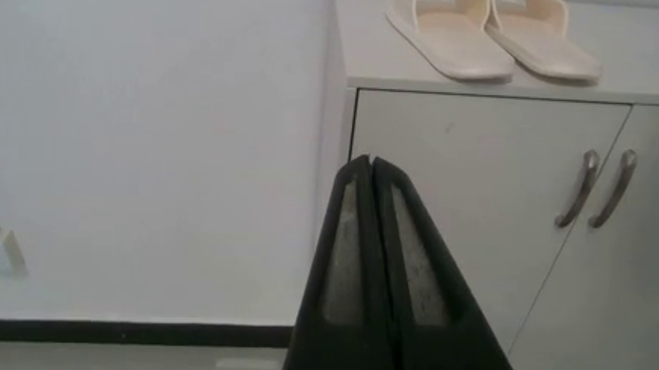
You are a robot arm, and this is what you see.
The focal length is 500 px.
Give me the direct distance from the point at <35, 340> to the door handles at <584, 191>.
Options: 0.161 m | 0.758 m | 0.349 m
0.758 m
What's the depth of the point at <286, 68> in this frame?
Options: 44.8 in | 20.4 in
20.4 in
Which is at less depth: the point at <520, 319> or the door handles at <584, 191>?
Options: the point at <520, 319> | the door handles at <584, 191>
the door handles at <584, 191>
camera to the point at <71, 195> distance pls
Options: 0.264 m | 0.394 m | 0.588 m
0.588 m
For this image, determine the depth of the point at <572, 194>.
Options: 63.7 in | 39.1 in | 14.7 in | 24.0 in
14.7 in
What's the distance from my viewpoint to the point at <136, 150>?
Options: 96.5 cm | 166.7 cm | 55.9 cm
55.9 cm
